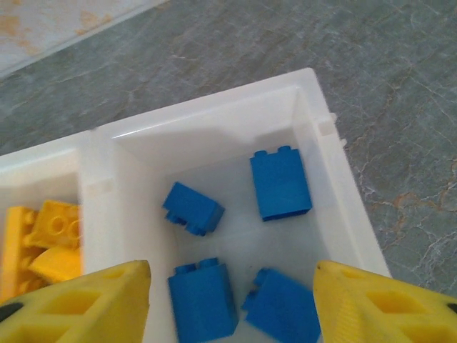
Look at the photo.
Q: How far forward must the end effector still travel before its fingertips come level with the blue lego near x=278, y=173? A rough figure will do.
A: Estimated 0.09 meters.
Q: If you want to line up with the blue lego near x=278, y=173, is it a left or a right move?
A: From what I can see, right.
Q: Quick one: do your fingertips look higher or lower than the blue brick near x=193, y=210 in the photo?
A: In the photo, the fingertips appear lower than the blue brick near x=193, y=210.
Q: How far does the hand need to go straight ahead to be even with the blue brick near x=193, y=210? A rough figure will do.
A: Approx. 0.08 meters.
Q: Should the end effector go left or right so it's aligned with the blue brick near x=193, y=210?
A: It's left for the blue brick near x=193, y=210.
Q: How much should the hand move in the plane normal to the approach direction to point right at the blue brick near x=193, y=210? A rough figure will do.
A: It's 0.02 meters to the left and 0.03 meters down in the gripper's frame.
